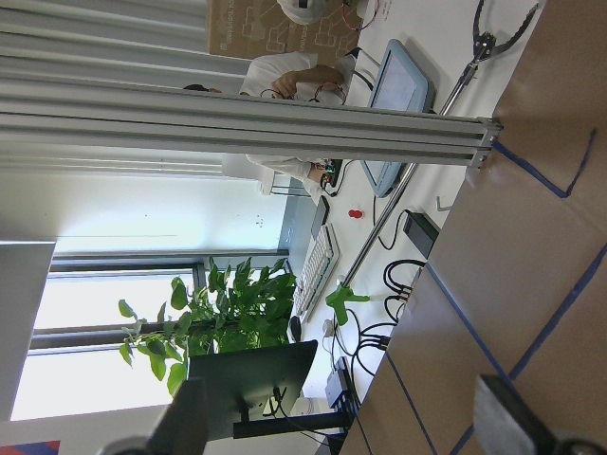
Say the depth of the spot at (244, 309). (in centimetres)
311.5
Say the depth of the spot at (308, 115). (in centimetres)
50.6
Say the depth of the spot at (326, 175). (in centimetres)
137.1
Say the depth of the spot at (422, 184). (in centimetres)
89.6
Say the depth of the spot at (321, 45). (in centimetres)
287.2
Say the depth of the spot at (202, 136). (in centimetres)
48.9
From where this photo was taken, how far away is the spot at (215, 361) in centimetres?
102.9
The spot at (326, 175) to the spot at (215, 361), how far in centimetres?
64.6
